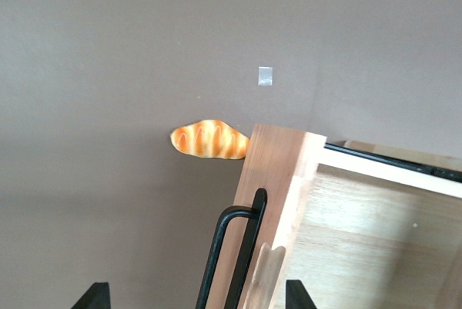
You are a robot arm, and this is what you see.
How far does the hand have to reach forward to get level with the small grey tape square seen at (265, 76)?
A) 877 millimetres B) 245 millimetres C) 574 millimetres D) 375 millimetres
D
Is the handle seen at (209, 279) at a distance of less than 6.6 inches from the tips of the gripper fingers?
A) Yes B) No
A
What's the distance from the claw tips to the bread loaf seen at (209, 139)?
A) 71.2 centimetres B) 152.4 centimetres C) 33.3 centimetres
C
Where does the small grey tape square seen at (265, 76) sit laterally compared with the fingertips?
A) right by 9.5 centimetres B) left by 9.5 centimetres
A
